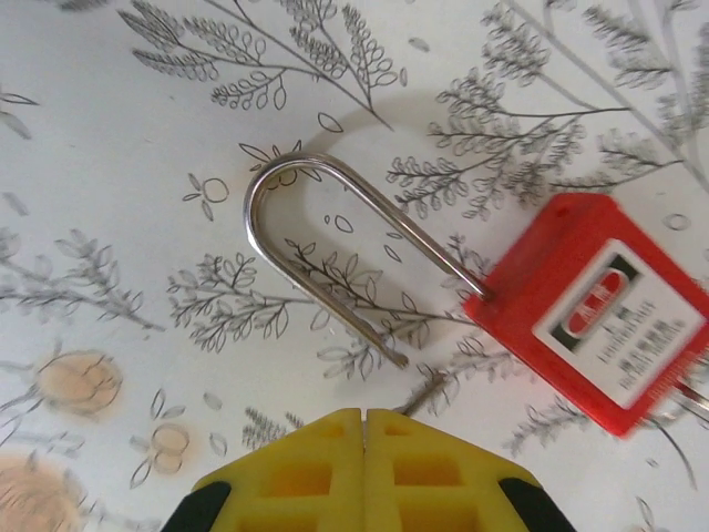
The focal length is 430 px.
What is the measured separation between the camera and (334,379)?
112 mm

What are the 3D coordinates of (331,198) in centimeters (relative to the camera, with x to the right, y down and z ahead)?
(-0.6, -1.6, 10.3)

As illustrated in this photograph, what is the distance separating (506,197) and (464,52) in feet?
0.118

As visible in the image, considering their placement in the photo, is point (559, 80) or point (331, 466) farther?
point (559, 80)

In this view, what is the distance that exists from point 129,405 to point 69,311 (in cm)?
2.7

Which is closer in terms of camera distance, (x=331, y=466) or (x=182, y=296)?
(x=331, y=466)

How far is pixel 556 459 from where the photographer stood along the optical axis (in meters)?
0.124

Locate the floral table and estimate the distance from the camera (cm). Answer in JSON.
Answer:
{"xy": [133, 144], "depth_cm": 9.6}

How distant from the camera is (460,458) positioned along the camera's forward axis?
7.0 cm

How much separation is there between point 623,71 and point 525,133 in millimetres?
29

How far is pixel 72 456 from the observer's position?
10.8 cm

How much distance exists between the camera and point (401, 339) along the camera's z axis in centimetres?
11.2

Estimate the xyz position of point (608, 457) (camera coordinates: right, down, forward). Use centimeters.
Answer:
(7.4, 5.6, 12.6)

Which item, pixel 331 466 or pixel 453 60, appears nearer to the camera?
pixel 331 466

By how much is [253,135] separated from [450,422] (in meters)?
0.090

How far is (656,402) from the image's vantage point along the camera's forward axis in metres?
0.099

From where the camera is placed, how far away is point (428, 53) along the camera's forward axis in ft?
0.328

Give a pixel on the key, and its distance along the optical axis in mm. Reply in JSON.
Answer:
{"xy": [587, 321], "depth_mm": 94}

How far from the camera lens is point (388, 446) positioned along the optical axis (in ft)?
0.242
